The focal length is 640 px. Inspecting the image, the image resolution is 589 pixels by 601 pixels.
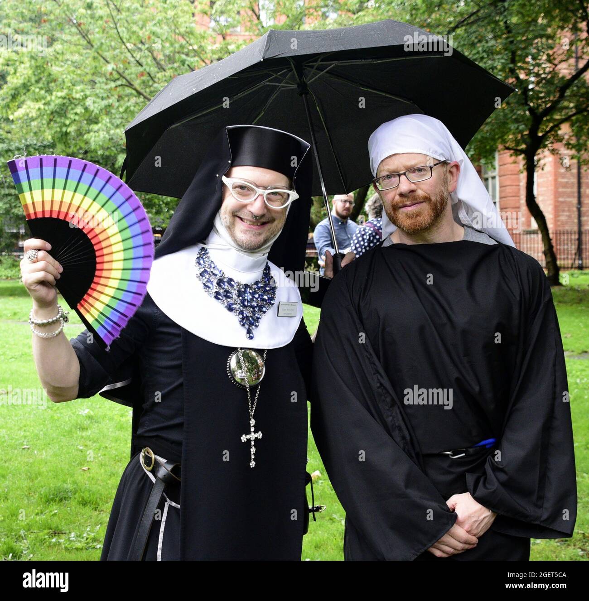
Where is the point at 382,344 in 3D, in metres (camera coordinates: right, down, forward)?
(0.35, 0.18, 2.57)

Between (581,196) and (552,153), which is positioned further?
(581,196)

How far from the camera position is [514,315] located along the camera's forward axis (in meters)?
2.55

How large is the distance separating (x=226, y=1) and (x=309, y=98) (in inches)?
490

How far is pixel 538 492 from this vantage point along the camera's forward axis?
2.45 meters

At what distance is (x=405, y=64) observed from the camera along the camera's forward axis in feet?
9.86

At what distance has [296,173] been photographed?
8.96 ft

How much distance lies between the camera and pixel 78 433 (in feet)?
20.0

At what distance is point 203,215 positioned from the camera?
8.34 ft

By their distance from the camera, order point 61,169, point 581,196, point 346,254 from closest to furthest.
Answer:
point 61,169 < point 346,254 < point 581,196

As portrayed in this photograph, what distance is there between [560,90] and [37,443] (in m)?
12.3

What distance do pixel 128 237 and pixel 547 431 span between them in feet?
5.70

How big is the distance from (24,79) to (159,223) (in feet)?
12.8

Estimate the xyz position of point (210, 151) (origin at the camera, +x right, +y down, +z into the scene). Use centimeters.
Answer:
(-35, -62, 266)

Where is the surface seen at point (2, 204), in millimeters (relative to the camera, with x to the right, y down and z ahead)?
(-8086, -2656, 17656)

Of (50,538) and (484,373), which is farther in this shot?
(50,538)

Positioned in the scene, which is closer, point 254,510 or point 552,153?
point 254,510

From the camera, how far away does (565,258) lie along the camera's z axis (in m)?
23.7

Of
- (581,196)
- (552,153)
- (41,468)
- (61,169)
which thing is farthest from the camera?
(581,196)

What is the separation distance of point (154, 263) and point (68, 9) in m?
13.2

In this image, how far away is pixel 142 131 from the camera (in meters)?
2.81

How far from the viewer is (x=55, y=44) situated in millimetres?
14195

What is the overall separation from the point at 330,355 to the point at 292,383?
0.19m
